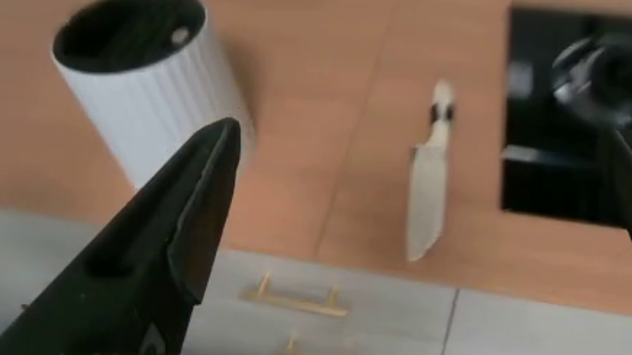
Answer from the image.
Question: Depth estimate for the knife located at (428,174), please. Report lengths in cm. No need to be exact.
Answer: 54 centimetres

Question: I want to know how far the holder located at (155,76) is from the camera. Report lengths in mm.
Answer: 401 millimetres

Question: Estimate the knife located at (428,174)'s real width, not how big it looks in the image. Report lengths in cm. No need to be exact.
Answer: 4 centimetres

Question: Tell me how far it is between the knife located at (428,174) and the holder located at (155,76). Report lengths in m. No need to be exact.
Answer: 0.29 metres

